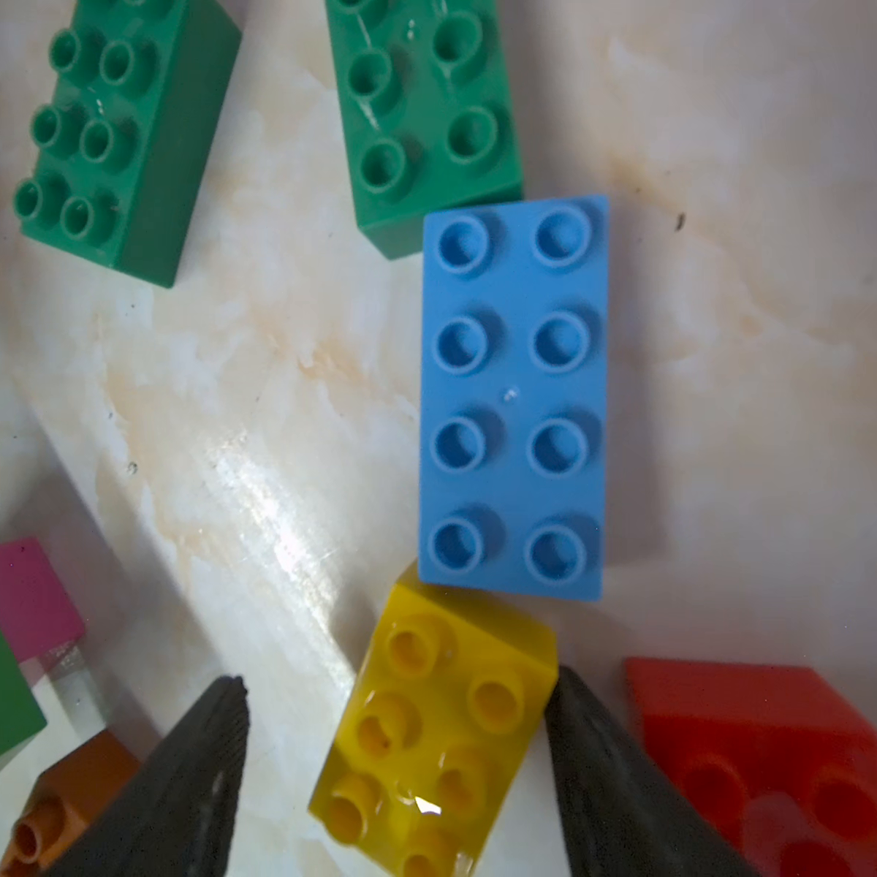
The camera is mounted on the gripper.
Q: Reading across the image the way English is read, which one comes earlier, the green brick @ 141,56 or the adjacent yellow studded plastic brick @ 457,677?
a) the green brick
b) the adjacent yellow studded plastic brick
A: a)
Q: Is the gripper's left side, from the camera's view, the side facing the green brick @ 141,56?
a) no
b) yes
A: b)
